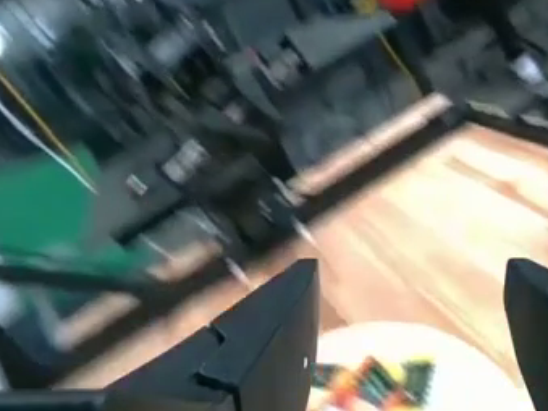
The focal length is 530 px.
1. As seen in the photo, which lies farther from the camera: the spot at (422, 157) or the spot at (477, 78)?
spot at (477, 78)
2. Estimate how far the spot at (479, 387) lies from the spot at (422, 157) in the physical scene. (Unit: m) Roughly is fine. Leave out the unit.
0.5
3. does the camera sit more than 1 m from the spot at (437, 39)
Yep.
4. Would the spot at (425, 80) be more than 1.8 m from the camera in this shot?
Yep.
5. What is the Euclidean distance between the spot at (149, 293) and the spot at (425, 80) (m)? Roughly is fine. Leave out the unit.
2.5
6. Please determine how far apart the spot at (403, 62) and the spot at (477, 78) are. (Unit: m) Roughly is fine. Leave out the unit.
0.5
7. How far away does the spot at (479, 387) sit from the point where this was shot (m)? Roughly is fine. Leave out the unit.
0.4
